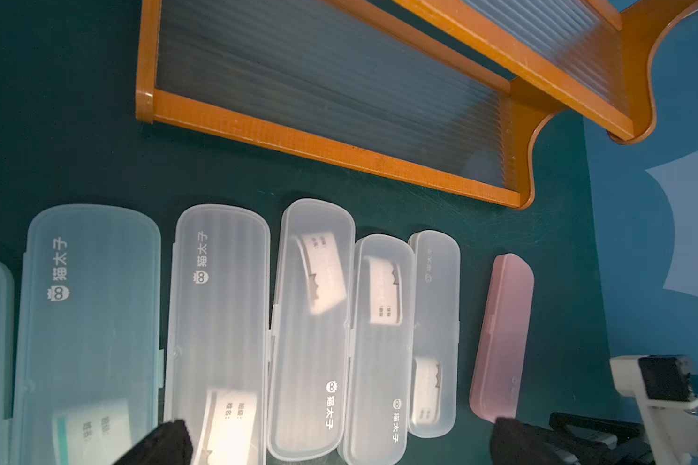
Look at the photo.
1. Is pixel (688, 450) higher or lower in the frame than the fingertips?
lower
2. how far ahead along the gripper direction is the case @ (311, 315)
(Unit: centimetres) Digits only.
16.2
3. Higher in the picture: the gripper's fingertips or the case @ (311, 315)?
the case @ (311, 315)
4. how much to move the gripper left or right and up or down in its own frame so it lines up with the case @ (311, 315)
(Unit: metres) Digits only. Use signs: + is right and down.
-0.028, 0.098
